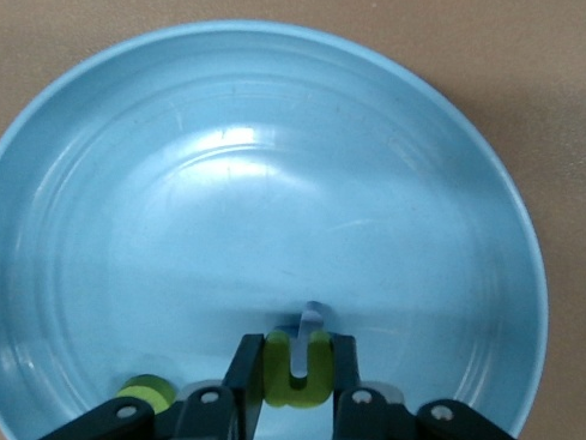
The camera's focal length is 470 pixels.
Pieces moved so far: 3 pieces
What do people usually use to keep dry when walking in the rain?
An umbrella or raincoat
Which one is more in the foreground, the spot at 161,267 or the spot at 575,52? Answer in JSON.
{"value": "spot at 575,52"}
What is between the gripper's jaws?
A yellow-green U-shaped piece is between the jaws, with a pale bluish piece in its gap.
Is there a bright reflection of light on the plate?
Yes, there is.
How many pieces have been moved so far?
3 pieces
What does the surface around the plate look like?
A plain brown surface
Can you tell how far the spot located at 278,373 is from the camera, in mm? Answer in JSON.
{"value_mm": 152}
